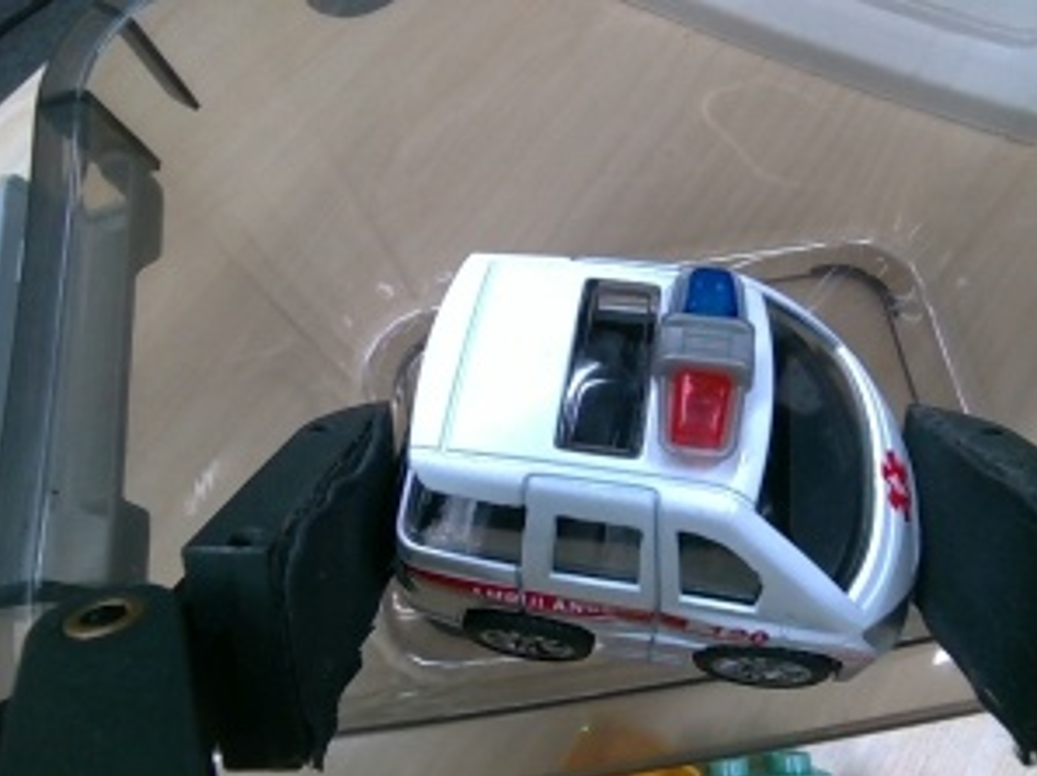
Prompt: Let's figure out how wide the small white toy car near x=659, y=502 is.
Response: 0.059m

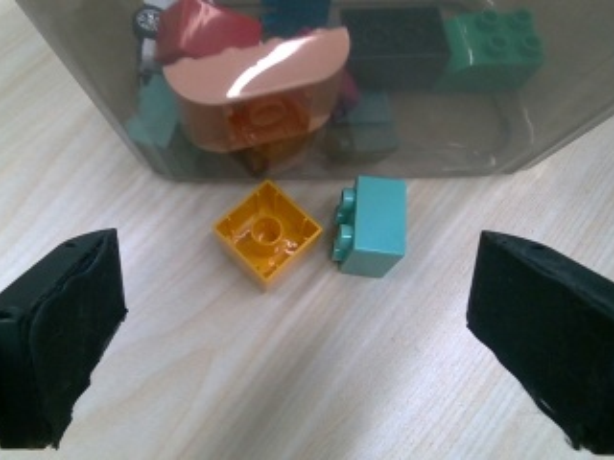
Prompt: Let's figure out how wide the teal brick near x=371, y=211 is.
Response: 0.026m

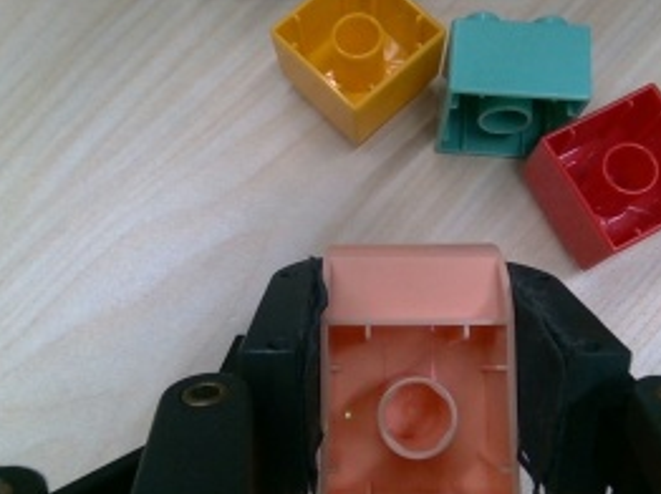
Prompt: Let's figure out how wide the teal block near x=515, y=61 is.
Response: 0.032m

